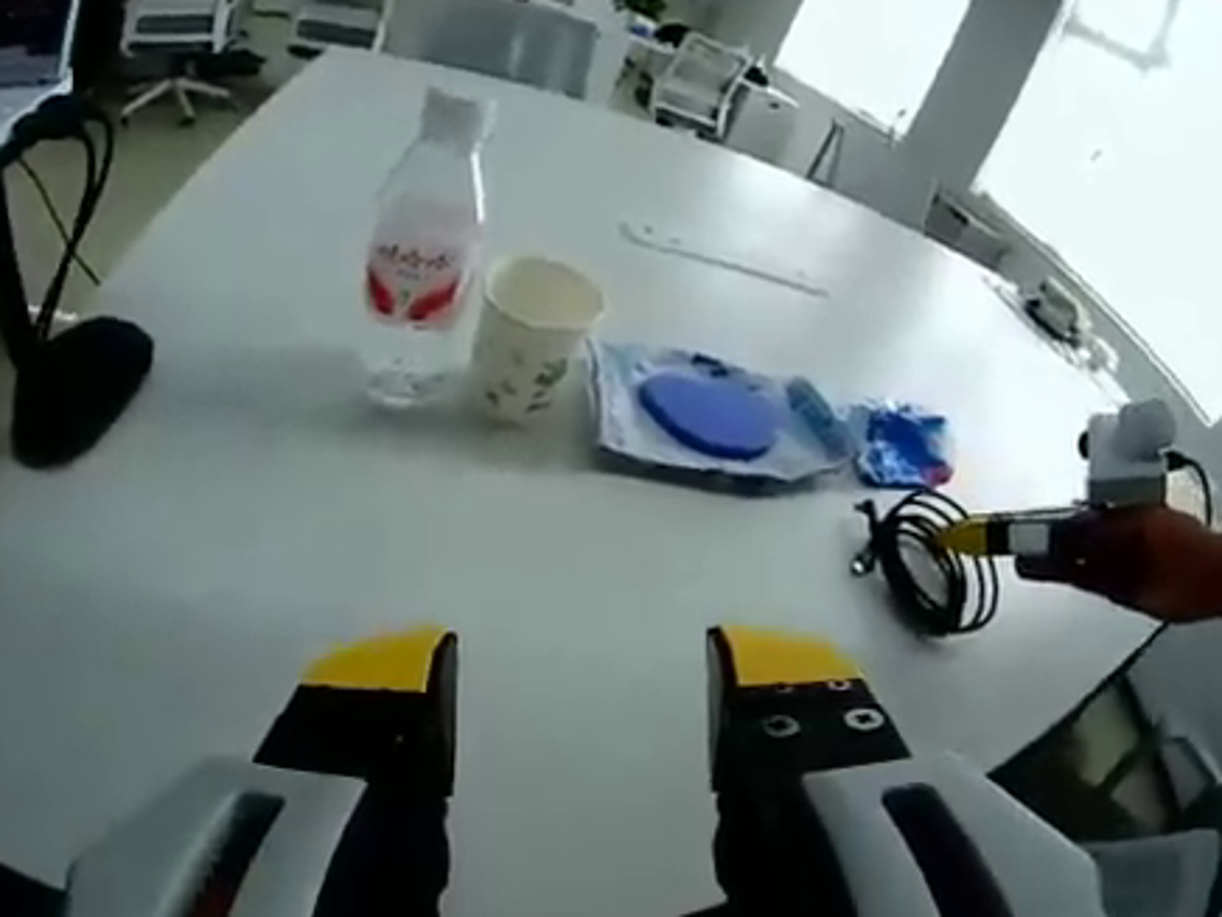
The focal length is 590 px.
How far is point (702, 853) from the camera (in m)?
0.183
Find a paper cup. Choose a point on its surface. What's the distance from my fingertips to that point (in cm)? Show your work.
Where the fingertips would meet: pixel (573, 601), depth ≈ 12.4 cm
Paper cup: pixel (533, 335), depth ≈ 29.4 cm
Ahead = object depth - fingertip depth = 29.4 - 12.4 = 17.0 cm
Right of the fingertips ≈ -2.3 cm
Down from the fingertips ≈ -6.9 cm
Straight-line distance = sqrt(ahead^2 + right^2 + down^2) = sqrt(17.0^2 + (-2.3)^2 + (-6.9)^2) = 18.5 cm
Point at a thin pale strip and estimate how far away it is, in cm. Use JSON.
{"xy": [721, 259], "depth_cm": 66.4}
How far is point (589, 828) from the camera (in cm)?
18.3
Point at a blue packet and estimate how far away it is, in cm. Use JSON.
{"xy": [898, 444], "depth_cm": 47.2}
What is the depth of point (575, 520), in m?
0.308
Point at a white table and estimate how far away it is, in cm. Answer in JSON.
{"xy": [231, 520], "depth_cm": 23.1}
